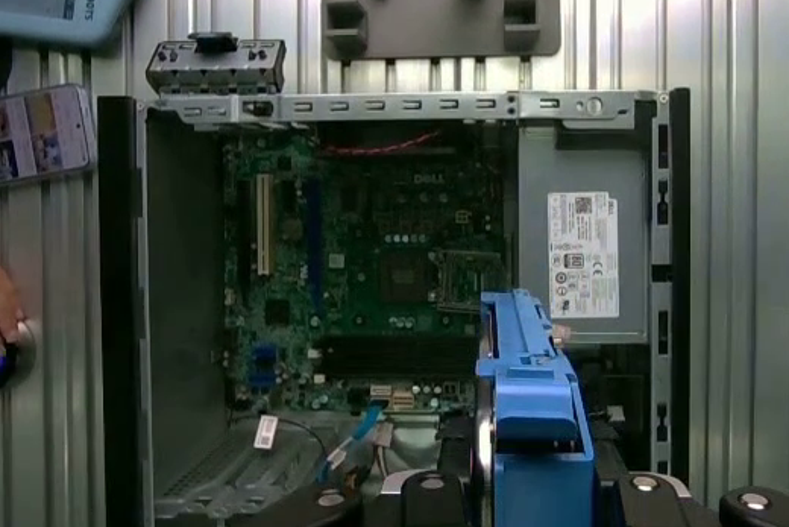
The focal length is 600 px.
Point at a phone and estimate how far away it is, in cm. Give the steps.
Pixel: (43, 128)
Edge pixels: (33, 91), (48, 177)
Apparent size = sqrt((48 - 33)^2 + (177 - 91)^2) = 87 px
Real size: about 7.7 cm
Distance from the camera = focal length * real size / apparent size = 600 * 7.7 / 87 = 53.1 cm
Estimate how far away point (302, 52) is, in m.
0.533
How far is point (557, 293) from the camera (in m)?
0.371
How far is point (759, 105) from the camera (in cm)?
52.2
